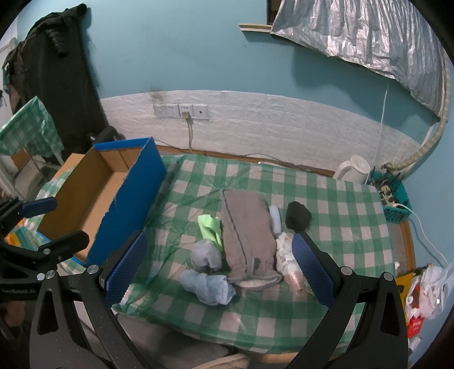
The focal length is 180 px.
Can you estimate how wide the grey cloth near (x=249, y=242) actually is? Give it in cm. 9.0 cm
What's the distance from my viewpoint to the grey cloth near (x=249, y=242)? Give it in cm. 29.0 cm
